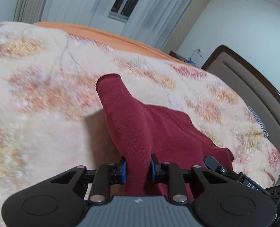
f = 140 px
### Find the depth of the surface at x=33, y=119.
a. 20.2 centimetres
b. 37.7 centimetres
a.

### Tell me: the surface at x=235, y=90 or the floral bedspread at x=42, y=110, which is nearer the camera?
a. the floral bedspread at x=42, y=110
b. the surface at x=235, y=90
a.

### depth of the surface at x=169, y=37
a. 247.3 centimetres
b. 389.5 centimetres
a.

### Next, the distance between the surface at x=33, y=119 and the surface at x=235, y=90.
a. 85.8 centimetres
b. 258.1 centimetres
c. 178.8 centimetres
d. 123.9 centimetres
c.

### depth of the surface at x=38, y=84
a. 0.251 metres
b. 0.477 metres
a.

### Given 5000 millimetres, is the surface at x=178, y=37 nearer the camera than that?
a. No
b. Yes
b.

